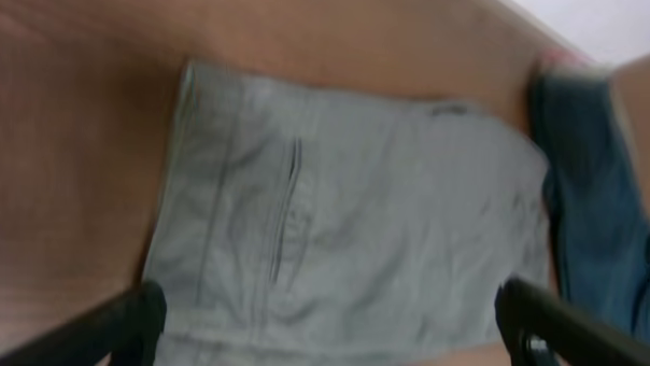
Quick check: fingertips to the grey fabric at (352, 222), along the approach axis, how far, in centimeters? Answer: Still 22.3cm.
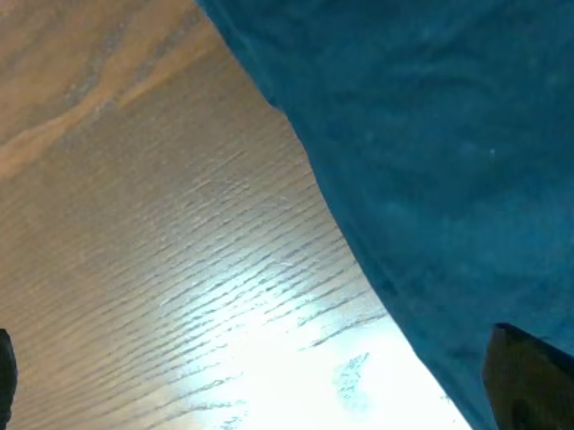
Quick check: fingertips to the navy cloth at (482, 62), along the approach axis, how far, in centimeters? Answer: Still 15.4cm.
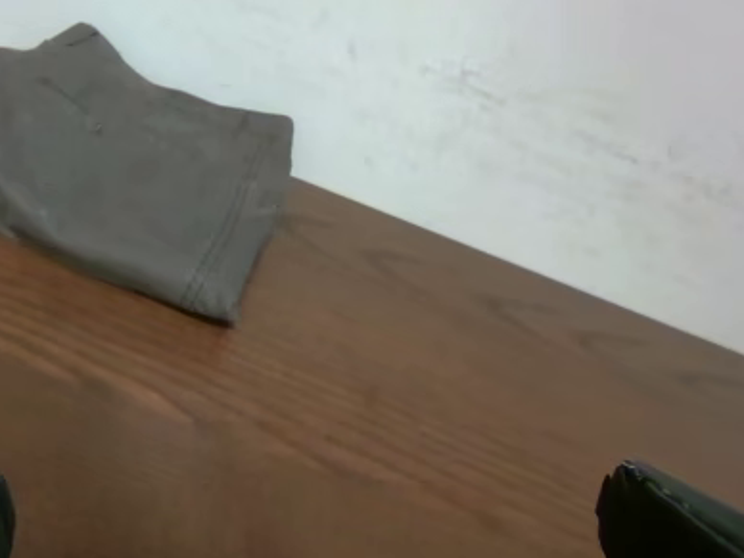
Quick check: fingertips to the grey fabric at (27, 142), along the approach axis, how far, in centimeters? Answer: Still 34.1cm.
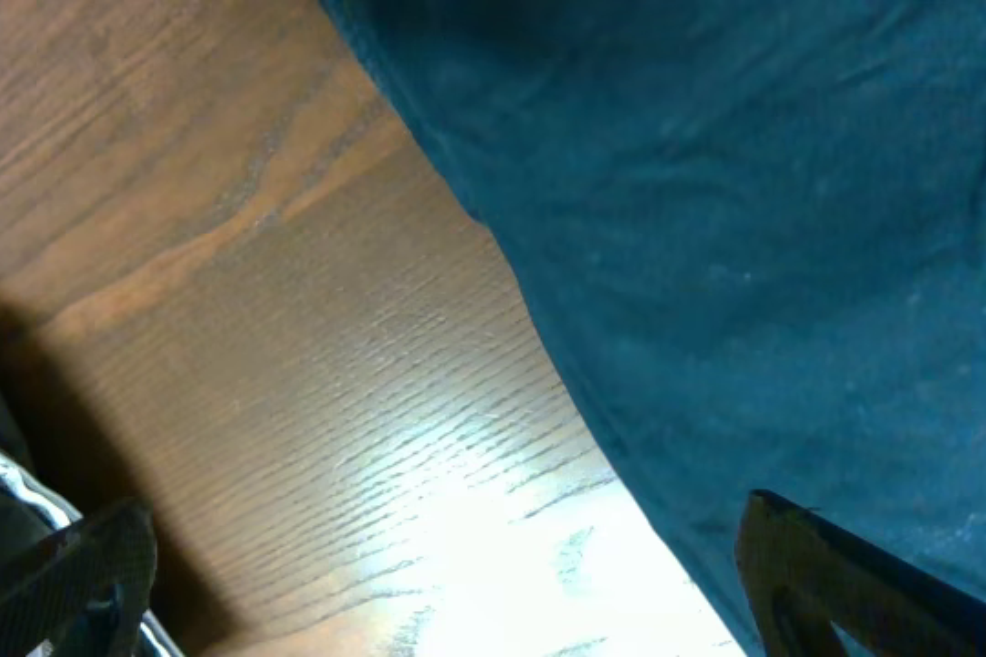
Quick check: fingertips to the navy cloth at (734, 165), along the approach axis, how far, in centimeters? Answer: Still 15.4cm.
